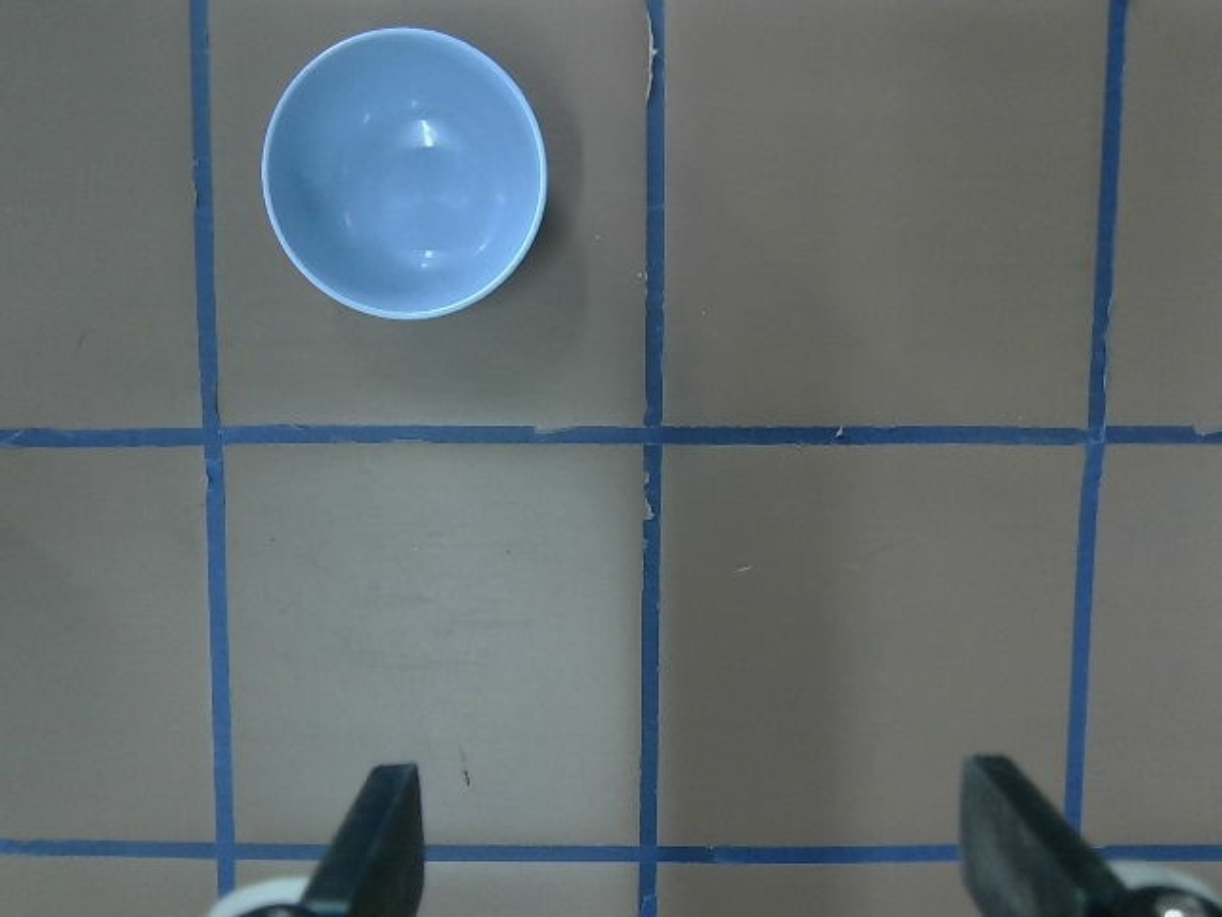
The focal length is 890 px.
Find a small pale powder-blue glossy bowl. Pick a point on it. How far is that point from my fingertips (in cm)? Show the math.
Where the fingertips would meet: at (684, 779), depth ~ 16.0 cm
Small pale powder-blue glossy bowl: at (405, 161), depth ~ 46.3 cm
Ahead = object depth - fingertip depth = 46.3 - 16.0 = 30.3 cm
Right of the fingertips ~ -12.2 cm
Down from the fingertips ~ -21.5 cm
Straight-line distance = sqrt(ahead**2 + right**2 + down**2) = sqrt(30.3**2 + (-12.2)**2 + (-21.5)**2) = 39.1 cm
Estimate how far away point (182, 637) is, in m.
0.498
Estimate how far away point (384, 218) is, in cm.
46.8
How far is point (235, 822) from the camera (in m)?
0.508
